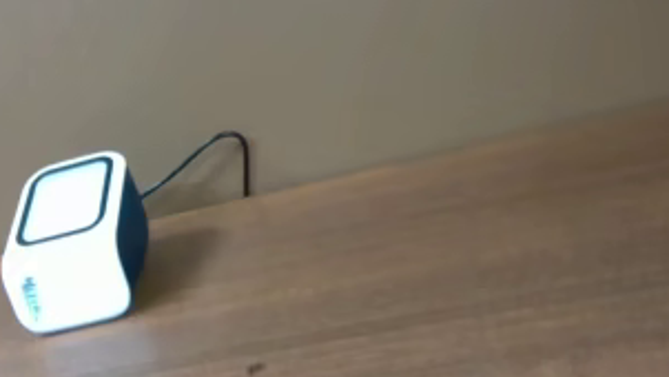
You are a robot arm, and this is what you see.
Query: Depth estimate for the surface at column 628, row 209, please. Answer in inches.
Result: Depth: 18.7 inches.
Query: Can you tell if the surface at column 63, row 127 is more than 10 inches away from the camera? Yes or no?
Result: Yes.
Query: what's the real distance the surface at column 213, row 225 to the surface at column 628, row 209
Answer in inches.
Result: Looks like 12.9 inches.
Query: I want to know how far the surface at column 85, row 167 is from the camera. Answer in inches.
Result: 22.2 inches from the camera.
